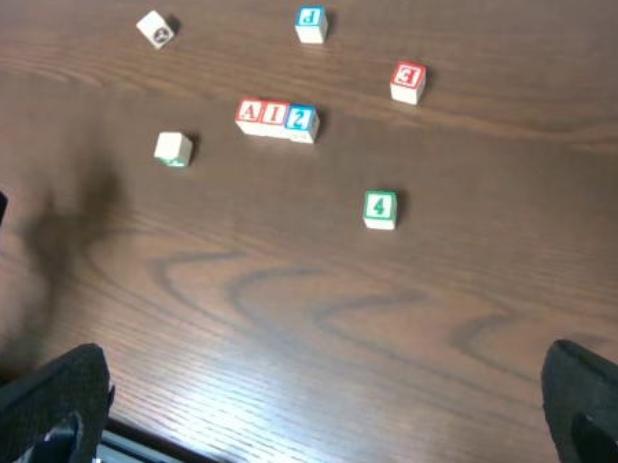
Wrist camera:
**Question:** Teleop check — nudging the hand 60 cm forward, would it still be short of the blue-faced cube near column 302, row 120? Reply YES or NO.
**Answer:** NO

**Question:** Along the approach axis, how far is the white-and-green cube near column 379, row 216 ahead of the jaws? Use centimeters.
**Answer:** approximately 33 cm

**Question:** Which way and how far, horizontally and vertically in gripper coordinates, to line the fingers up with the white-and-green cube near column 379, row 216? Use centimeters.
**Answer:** right by 6 cm; down by 11 cm

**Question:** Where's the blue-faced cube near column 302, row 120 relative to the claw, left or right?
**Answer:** left

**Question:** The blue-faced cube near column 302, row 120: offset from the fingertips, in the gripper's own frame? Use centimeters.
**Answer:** left by 2 cm; down by 4 cm; forward by 42 cm

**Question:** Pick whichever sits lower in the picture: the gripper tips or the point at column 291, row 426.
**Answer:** the point at column 291, row 426

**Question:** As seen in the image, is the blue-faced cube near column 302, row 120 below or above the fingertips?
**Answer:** above

